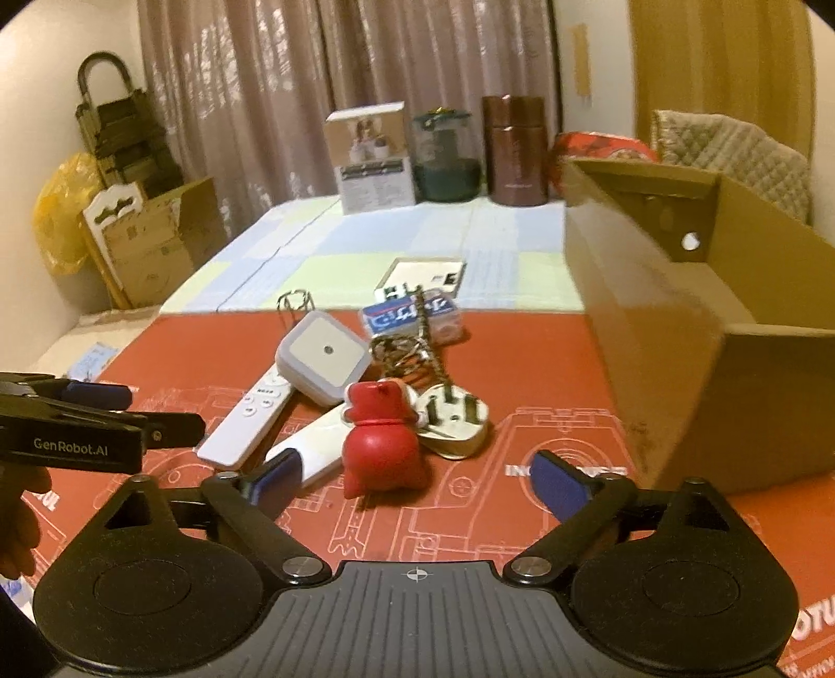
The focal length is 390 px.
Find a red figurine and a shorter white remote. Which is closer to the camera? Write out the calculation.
Red figurine: pixel (381, 450), depth ≈ 21.3 cm
Shorter white remote: pixel (245, 427), depth ≈ 26.4 cm
Comparison: 21.3 < 26.4
Answer: red figurine
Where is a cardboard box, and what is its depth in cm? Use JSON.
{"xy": [157, 245], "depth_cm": 102.8}
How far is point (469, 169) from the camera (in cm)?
61.3
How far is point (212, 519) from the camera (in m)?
0.076
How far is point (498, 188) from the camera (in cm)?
59.9
